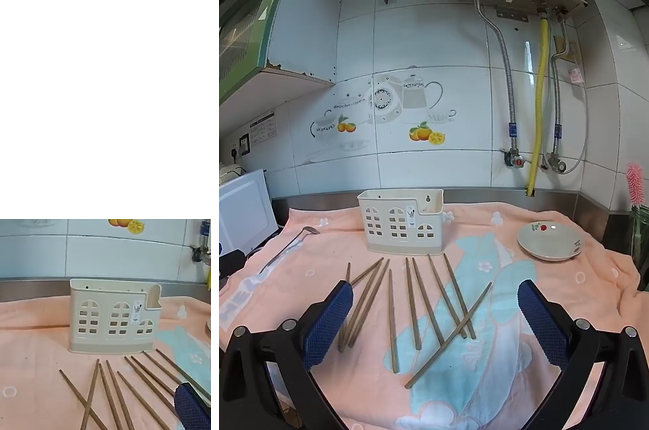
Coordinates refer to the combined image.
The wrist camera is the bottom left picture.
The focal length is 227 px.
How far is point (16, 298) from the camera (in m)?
0.547
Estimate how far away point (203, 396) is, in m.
0.367
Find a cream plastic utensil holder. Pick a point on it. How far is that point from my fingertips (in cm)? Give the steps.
Where the fingertips would meet: at (83, 380), depth ≈ 13.1 cm
Cream plastic utensil holder: at (112, 318), depth ≈ 44.4 cm
Ahead = object depth - fingertip depth = 44.4 - 13.1 = 31.3 cm
Right of the fingertips ≈ 5.7 cm
Down from the fingertips ≈ -3.9 cm
Total distance = sqrt(ahead^2 + right^2 + down^2) = sqrt(31.3^2 + 5.7^2 + (-3.9)^2) = 32.1 cm
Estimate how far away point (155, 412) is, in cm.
33.6
